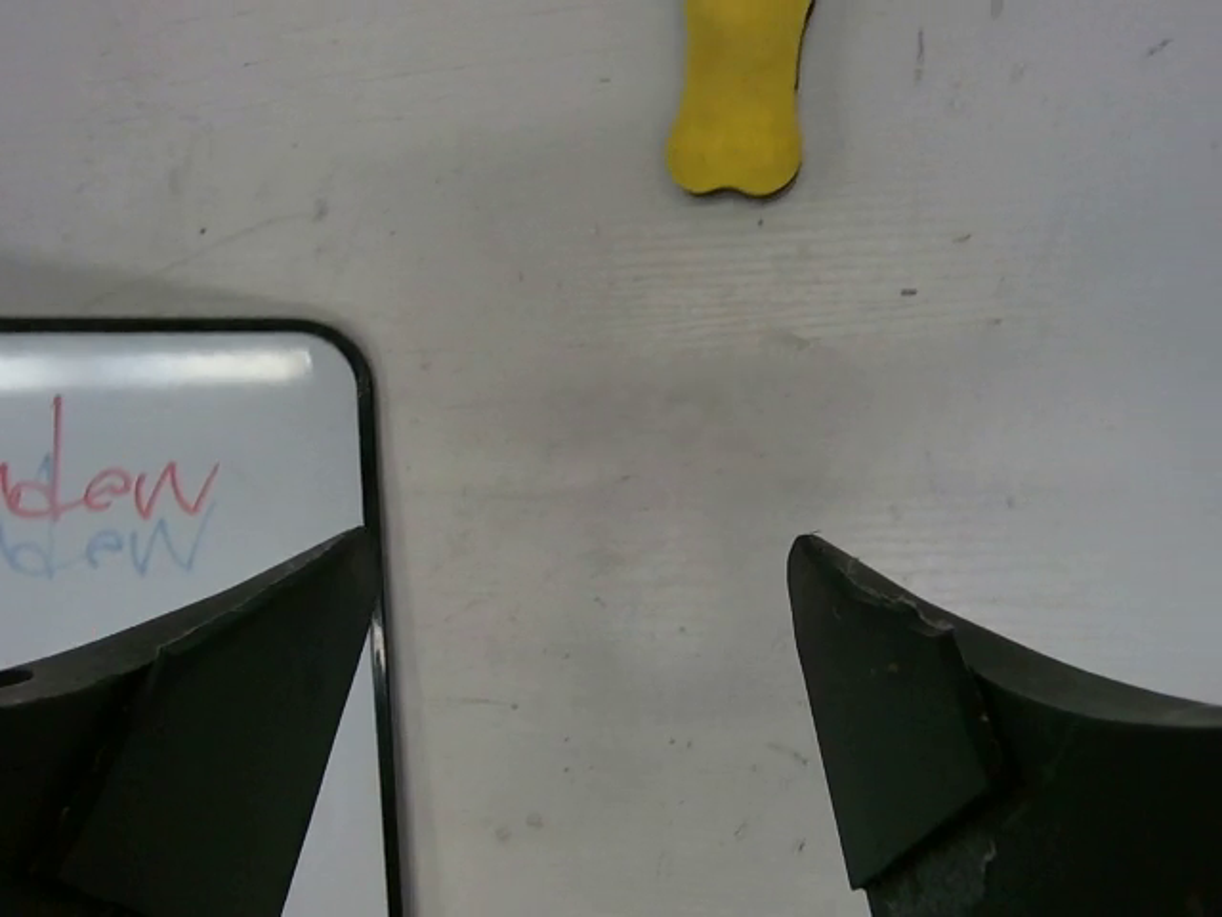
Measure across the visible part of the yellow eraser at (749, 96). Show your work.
True span ~ 3.3 cm
Opposite edges: (683, 91), (795, 101)
Apparent span = sqrt((795 - 683)**2 + (101 - 91)**2) = 112 px
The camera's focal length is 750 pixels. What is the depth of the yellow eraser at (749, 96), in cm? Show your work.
Distance from the camera = focal length * true span / apparent span = 750 * 3.3 / 112 = 22.1 cm
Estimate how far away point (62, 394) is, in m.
0.309
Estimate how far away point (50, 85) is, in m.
0.288
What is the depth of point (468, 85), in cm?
25.5
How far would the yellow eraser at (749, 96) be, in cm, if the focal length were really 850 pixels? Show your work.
Distance from the camera = focal length * true span / apparent span = 850 * 3.3 / 112 = 25.0 cm
